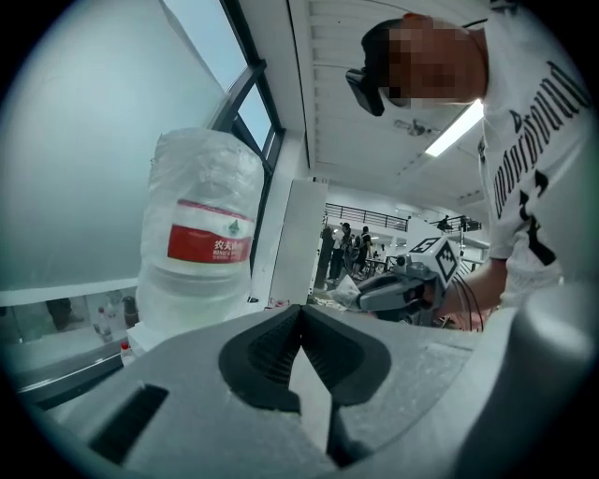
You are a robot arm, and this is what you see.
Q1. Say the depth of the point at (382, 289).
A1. I'd say 18.8 cm.

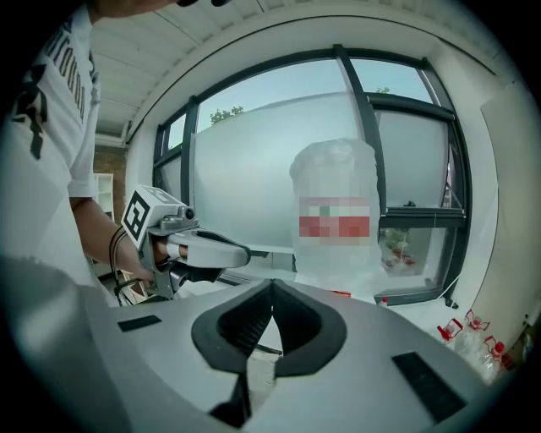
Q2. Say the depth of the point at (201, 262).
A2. I'd say 14.0 cm.

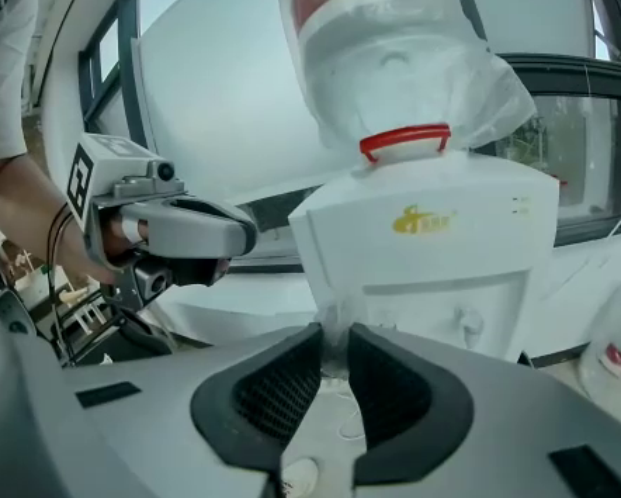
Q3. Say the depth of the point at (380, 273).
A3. I'd say 22.5 cm.

